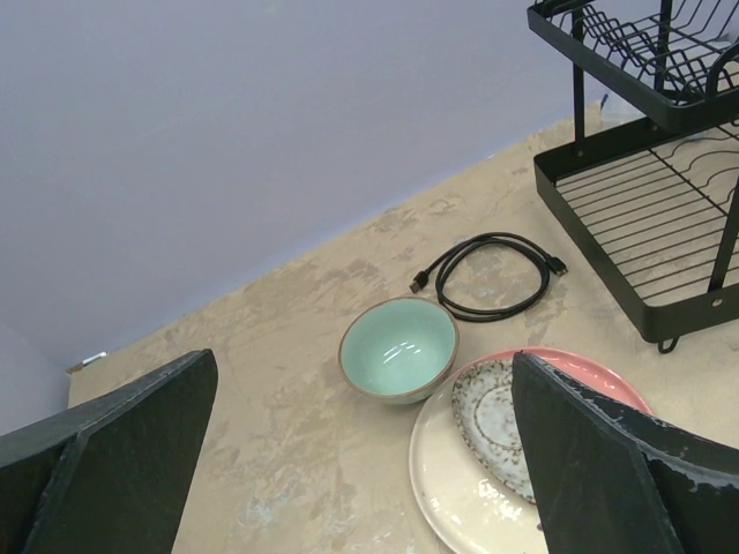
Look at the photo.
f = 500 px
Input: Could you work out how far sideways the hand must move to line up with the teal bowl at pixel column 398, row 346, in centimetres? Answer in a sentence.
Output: Compared with the fingertips, the teal bowl at pixel column 398, row 346 sits off to the side by 2 centimetres to the right.
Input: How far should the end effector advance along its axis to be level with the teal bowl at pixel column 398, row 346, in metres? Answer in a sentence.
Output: Projected onto the approach axis, the distance from the fingertips to the teal bowl at pixel column 398, row 346 comes to 0.21 metres.
